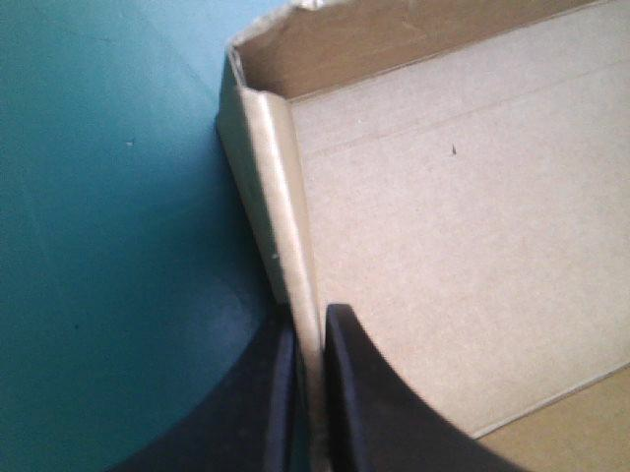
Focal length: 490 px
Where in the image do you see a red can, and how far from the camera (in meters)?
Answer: This photo doesn't show any red can.
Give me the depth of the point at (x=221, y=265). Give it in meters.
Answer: That's 0.198 m.
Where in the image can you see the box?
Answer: (x=443, y=196)
